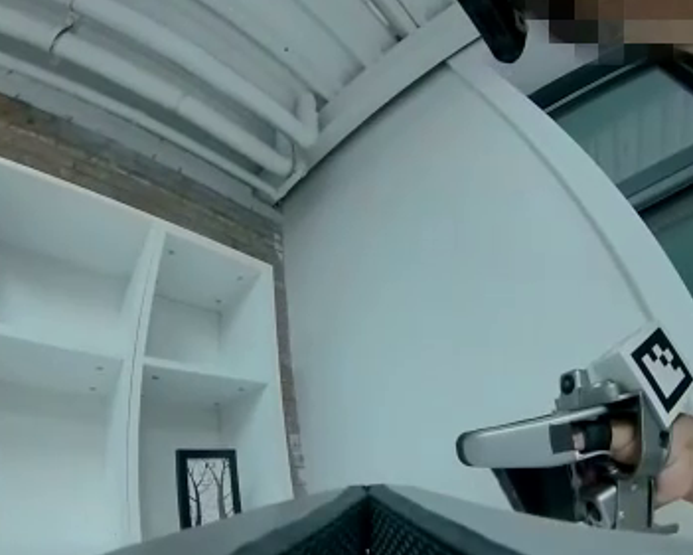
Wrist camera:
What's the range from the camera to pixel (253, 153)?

1152 mm

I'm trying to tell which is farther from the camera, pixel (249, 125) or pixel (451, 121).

Pixel (249, 125)

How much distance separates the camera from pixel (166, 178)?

1125 mm

